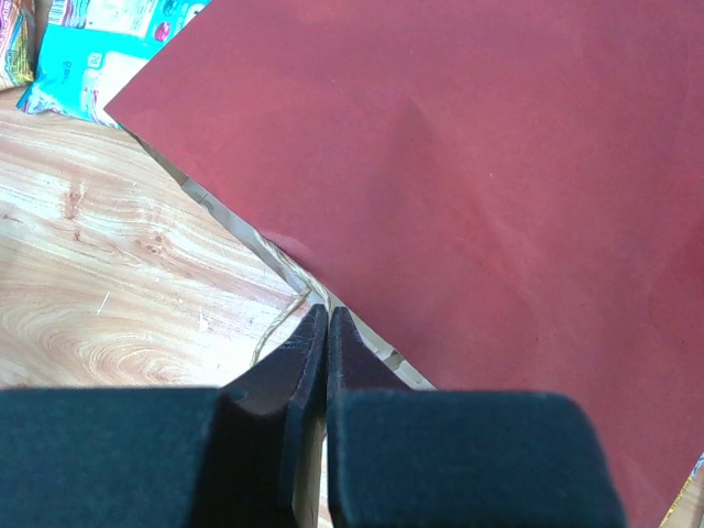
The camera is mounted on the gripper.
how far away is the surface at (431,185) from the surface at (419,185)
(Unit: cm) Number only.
0.5
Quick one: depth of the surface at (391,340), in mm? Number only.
147
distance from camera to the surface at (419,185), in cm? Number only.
16.9
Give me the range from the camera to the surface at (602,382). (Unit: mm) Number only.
149
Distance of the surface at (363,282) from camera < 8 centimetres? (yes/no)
no
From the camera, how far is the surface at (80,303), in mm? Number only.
372
